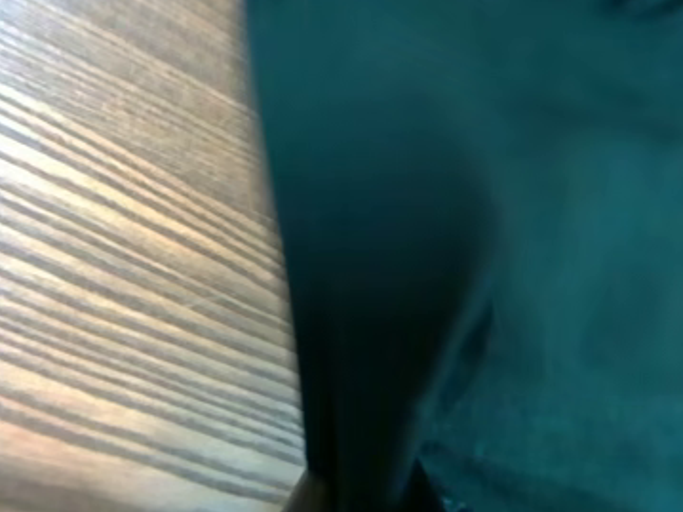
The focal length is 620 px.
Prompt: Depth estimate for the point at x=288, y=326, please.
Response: Around 28.2 centimetres.

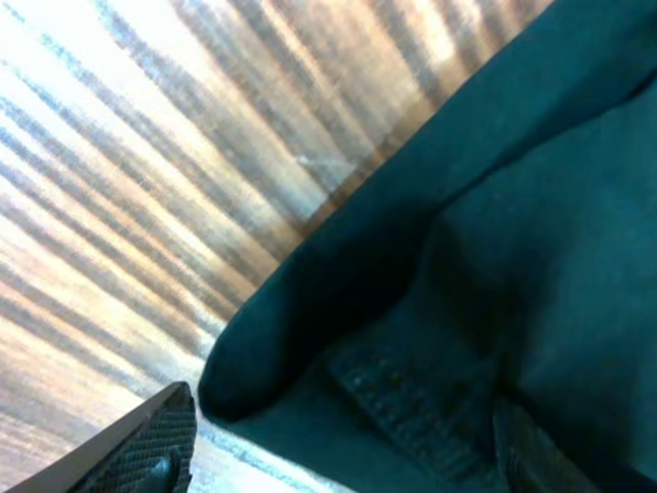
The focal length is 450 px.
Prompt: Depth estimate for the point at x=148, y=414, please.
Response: Around 7.8 centimetres.

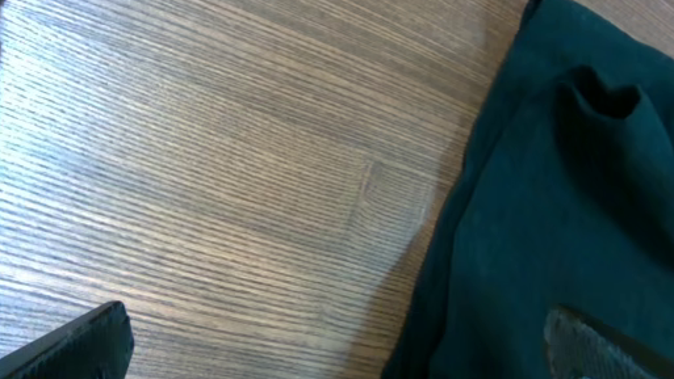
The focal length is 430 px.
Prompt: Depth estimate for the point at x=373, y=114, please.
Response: Around 21.1 centimetres.

